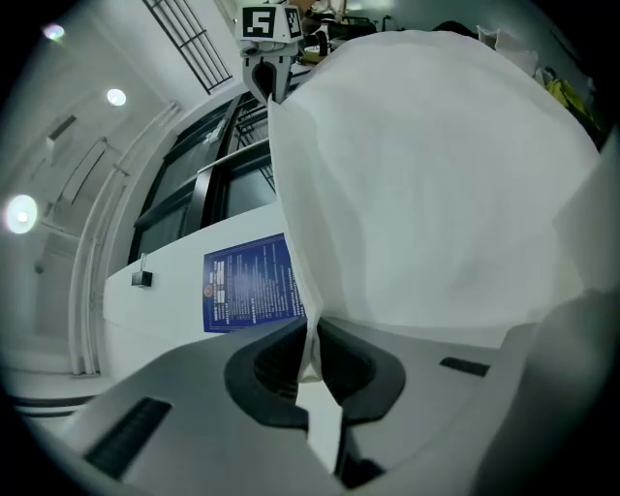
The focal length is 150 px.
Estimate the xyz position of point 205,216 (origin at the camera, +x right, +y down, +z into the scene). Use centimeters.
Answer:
(-82.1, -23.9, 101.3)

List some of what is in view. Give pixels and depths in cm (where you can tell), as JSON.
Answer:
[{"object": "blue poster", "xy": [246, 282], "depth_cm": 44.2}, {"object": "cloth", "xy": [436, 193]}]

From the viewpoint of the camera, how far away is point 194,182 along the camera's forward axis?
1.272m

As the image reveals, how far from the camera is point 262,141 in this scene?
3.590 feet

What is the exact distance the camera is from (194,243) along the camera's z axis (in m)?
0.563

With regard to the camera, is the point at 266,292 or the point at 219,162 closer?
the point at 266,292

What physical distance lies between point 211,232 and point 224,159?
105.2 cm

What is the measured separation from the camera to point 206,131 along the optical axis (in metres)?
1.973

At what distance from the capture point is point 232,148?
1.330 meters

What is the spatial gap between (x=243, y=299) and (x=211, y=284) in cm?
16.1

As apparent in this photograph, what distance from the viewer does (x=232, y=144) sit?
135.5cm

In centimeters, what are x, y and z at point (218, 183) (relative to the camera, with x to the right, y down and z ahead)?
(-84.4, -58.6, 117.5)

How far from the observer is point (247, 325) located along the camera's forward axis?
15.76 inches

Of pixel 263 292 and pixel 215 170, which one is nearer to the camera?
pixel 263 292

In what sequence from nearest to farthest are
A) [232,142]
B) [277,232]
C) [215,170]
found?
1. [277,232]
2. [215,170]
3. [232,142]

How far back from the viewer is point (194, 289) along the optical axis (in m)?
0.489

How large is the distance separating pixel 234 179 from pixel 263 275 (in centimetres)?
126.3

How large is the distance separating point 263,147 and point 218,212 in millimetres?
707
